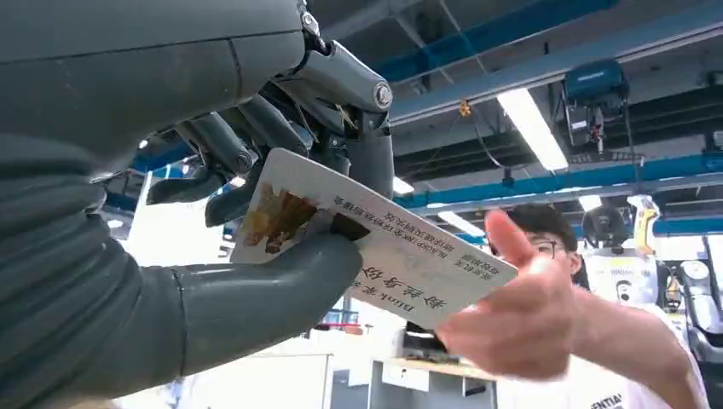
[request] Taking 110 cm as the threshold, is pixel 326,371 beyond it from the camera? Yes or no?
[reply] no
